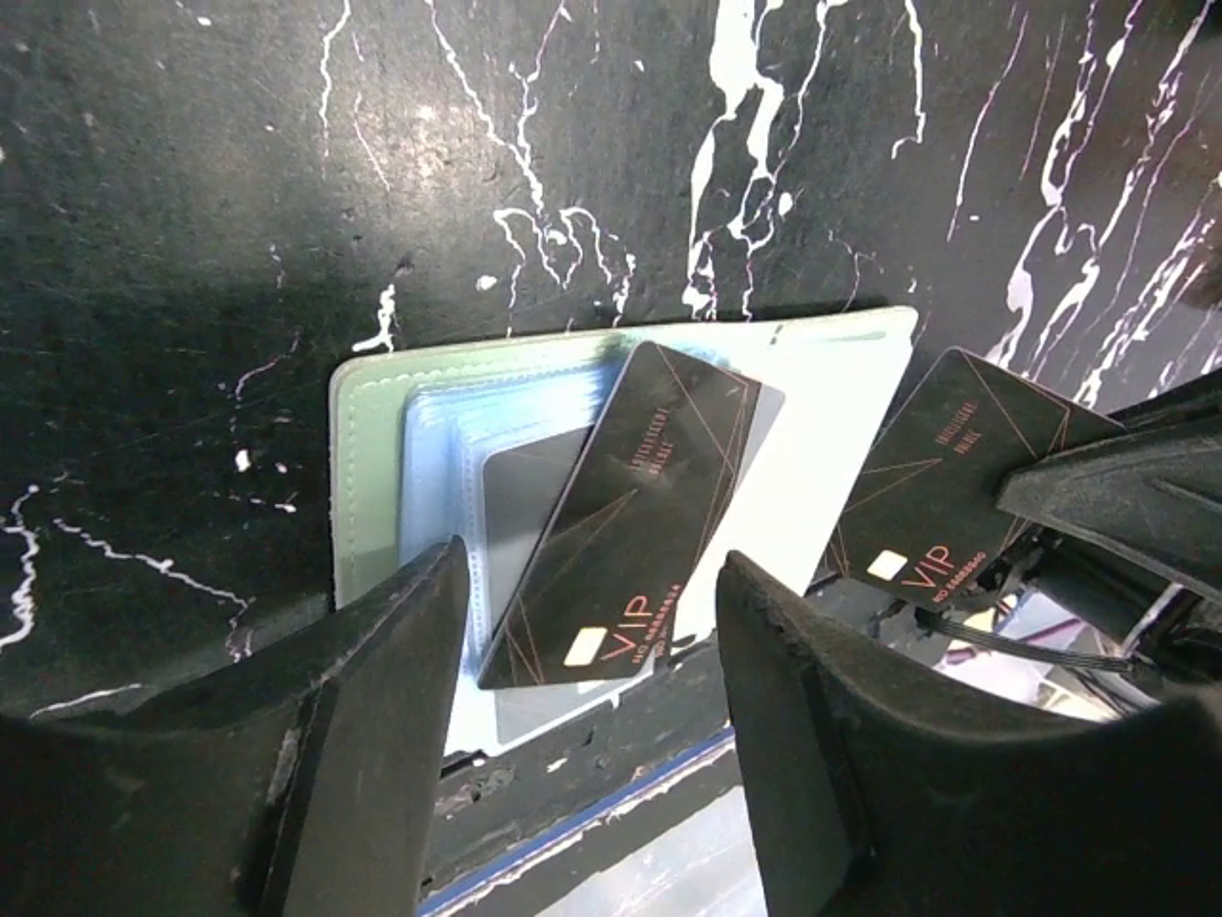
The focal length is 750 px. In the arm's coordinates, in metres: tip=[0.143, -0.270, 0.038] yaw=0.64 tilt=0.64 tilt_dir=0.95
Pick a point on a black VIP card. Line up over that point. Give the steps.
Black VIP card: pixel (923, 526)
Where the gripper would land: (556, 525)
Offset right in the image ~ 0.121 m
Offset up in the image ~ -0.052 m
Image right, in the arm's axes = (cos(yaw), sin(yaw)) = (cos(0.64), sin(0.64)) = (0.802, 0.597)
Image up, in the arm's axes = (-sin(yaw), cos(yaw)) = (-0.597, 0.802)
Move = offset right * image right + offset up * image up = 0.121 * (0.802, 0.597) + (-0.052) * (-0.597, 0.802) = (0.128, 0.031) m
Goal = tip + move = (0.143, -0.270) + (0.128, 0.031) = (0.271, -0.239) m
Distance to move = sqrt(0.128**2 + 0.031**2) = 0.132 m
Lined up already (within 0.02 m)? 0.132 >= 0.02, so no
